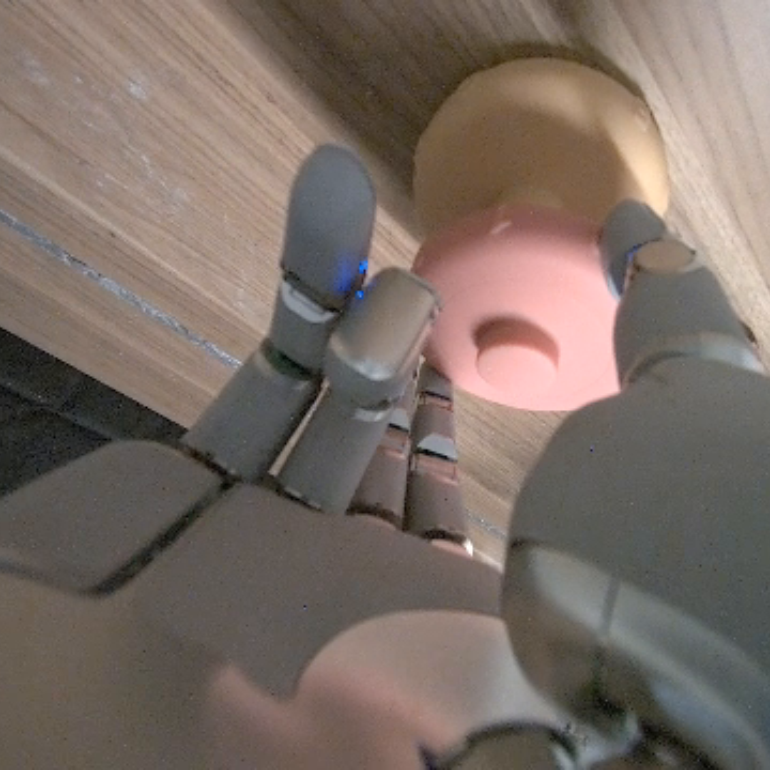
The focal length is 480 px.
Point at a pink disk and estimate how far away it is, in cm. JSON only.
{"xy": [522, 321], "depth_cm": 13.4}
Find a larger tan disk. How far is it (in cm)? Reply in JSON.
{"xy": [535, 146], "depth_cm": 14.4}
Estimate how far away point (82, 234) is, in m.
0.31
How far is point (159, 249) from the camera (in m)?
0.30
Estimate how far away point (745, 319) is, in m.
0.21
